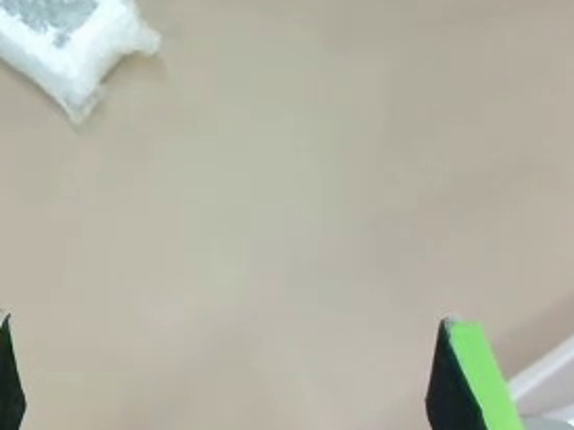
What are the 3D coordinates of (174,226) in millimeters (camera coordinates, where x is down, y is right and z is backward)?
(8, -73, -492)

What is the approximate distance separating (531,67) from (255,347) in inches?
10.60

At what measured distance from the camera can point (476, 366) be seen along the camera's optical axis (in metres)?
0.120

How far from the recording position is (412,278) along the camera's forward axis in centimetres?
48.1

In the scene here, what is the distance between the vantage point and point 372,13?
52.7 cm

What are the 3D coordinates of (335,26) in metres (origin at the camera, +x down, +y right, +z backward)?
(-0.132, 0.036, -0.526)

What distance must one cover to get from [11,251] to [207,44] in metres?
0.199

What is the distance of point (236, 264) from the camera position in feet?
1.592

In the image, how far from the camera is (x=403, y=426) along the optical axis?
458mm

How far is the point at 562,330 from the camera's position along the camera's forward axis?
47.0 centimetres

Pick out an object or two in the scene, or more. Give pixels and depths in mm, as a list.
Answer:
- wrapped clock (32,7): 476 mm

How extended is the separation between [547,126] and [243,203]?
0.215 meters

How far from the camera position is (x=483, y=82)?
514mm

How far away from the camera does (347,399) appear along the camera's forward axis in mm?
463

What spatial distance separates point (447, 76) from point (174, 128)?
19.2 centimetres
